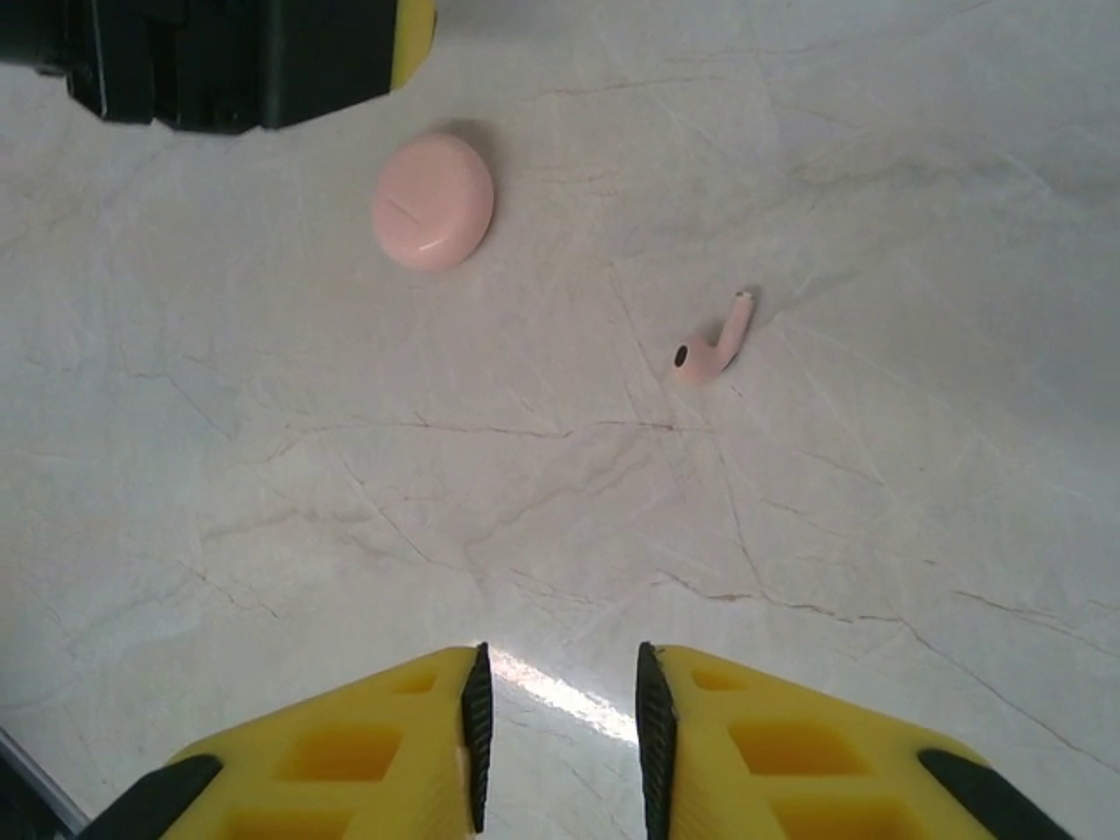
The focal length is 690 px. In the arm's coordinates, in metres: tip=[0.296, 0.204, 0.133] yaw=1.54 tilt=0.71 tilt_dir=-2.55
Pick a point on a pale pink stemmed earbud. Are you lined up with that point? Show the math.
Pale pink stemmed earbud: pixel (697, 363)
Going straight down, the gripper lands at: (749, 577)
Gap right in the picture ≈ -0.010 m
Gap up in the picture ≈ 0.063 m
Picture right, in the arm's axes = (cos(yaw), sin(yaw)) = (cos(1.54), sin(1.54)) = (0.031, 1.000)
Picture up, in the arm's axes = (-sin(yaw), cos(yaw)) = (-1.000, 0.031)
Move = gap right × picture right + gap up × picture up = -0.010 × (0.031, 1.000) + 0.063 × (-1.000, 0.031) = (-0.063, -0.008) m
Goal = tip + move = (0.296, 0.204) + (-0.063, -0.008) = (0.233, 0.196) m
Length of the move = √((-0.063)² + (-0.008)²) = 0.064 m
Lined up (within 0.02 m)? 0.064 ≥ 0.02, so no
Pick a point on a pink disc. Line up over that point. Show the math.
Pink disc: pixel (433, 196)
Going straight down, the gripper lands at: (749, 577)
Gap right in the picture ≈ -0.101 m
Gap up in the picture ≈ 0.130 m
Picture right, in the arm's axes = (cos(yaw), sin(yaw)) = (cos(1.54), sin(1.54)) = (0.031, 1.000)
Picture up, in the arm's axes = (-sin(yaw), cos(yaw)) = (-1.000, 0.031)
Move = gap right × picture right + gap up × picture up = -0.101 × (0.031, 1.000) + 0.130 × (-1.000, 0.031) = (-0.133, -0.097) m
Goal = tip + move = (0.296, 0.204) + (-0.133, -0.097) = (0.163, 0.107) m
Length of the move = √((-0.133)² + (-0.097)²) = 0.165 m
Lined up to begin with (within 0.02 m)? 0.165 ≥ 0.02, so no
